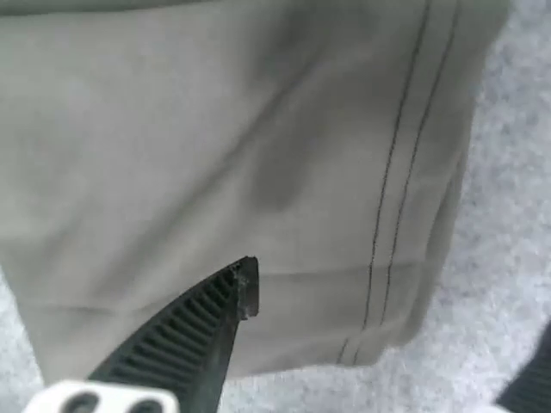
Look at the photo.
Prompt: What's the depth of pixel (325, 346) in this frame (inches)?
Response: 7.9 inches

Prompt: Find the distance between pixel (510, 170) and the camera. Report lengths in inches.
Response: 5.8 inches

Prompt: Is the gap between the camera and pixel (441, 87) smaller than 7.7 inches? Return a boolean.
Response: True

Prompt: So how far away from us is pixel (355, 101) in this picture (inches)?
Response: 5.1 inches

